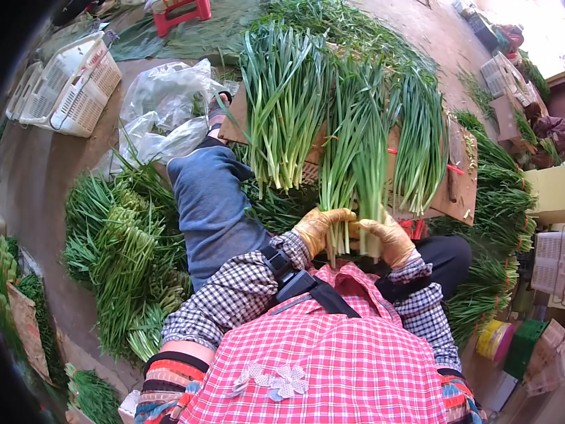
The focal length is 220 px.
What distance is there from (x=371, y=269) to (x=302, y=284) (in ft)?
1.414

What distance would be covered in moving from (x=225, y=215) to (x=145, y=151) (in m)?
0.514

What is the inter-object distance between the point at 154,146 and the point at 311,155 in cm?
55.4

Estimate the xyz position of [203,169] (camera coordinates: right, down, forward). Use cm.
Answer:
(-13.5, -7.2, 34.9)

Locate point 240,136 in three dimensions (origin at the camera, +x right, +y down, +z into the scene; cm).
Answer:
(-8.8, -15.5, 42.4)

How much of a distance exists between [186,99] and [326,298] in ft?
2.900

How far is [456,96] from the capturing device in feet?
3.392

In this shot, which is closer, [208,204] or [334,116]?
[208,204]

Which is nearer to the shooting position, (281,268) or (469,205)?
(281,268)

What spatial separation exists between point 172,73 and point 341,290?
97.2 centimetres

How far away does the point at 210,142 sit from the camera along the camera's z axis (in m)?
0.546

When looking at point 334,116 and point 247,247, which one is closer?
point 247,247

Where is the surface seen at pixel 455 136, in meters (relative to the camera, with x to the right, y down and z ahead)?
(0.543, -0.256, 0.500)

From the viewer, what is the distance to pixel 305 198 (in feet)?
1.714

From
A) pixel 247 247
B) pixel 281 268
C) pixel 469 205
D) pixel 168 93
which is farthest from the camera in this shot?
pixel 168 93

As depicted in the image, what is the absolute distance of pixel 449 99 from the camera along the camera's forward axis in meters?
1.036

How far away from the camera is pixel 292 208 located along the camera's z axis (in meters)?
0.580

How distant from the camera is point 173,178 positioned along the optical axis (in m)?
0.383

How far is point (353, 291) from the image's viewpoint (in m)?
0.335

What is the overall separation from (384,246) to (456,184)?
35.1cm

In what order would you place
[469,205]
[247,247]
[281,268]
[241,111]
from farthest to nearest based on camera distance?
[469,205] → [241,111] → [247,247] → [281,268]

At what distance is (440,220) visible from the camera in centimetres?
88.3

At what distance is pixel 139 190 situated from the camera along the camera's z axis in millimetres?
669
